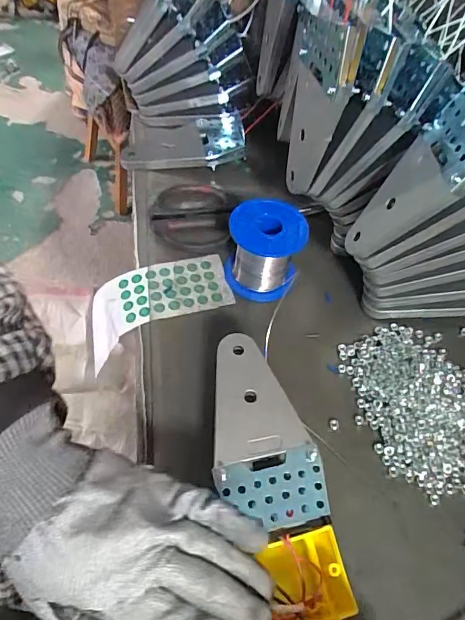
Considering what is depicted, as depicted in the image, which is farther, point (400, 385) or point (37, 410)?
point (400, 385)

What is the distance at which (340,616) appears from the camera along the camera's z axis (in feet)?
0.819

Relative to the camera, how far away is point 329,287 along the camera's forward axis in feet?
1.403

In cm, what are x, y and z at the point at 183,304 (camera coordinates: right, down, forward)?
(-4.3, -0.4, 39.9)

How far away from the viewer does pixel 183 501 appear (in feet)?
0.817

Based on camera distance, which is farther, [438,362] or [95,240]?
[95,240]

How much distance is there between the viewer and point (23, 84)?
2181mm

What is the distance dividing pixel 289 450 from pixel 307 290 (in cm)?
18.1

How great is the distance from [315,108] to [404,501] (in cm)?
29.0

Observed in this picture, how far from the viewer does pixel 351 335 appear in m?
0.390

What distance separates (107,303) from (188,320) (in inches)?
3.11

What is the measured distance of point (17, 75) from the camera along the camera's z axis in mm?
2208

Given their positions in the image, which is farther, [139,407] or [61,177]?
[61,177]

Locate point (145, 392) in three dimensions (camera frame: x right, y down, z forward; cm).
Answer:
(-6.8, 6.6, 35.4)

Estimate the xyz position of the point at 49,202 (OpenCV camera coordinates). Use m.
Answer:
(-0.672, -0.393, 1.693)

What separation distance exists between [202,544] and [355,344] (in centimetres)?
21.1

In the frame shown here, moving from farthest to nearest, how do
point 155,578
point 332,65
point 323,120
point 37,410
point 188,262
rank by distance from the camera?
point 188,262
point 323,120
point 332,65
point 37,410
point 155,578

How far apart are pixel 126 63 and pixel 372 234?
35.4cm

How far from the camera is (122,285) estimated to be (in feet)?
1.380

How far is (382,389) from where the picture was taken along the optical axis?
351 mm

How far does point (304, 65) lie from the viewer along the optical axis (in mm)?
332

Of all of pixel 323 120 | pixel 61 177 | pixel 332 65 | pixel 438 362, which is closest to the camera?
pixel 332 65

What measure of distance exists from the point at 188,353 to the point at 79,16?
1.286m
